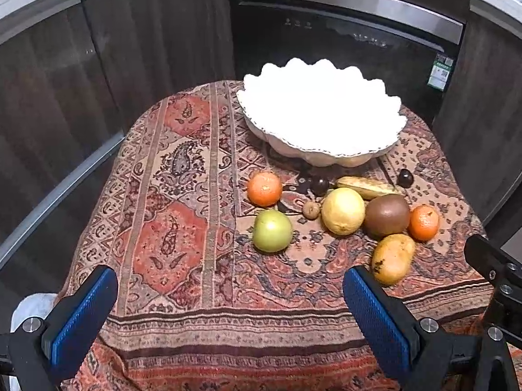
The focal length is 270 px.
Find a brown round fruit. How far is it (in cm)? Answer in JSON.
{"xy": [385, 213], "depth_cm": 28.7}
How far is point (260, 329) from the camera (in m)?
0.256
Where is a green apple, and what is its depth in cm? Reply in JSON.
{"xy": [271, 225], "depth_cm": 29.5}
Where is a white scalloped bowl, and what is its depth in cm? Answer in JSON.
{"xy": [321, 114], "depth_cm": 47.5}
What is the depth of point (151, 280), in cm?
29.8
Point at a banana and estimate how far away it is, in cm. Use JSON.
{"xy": [368, 189], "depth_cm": 34.1}
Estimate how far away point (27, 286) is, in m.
0.475
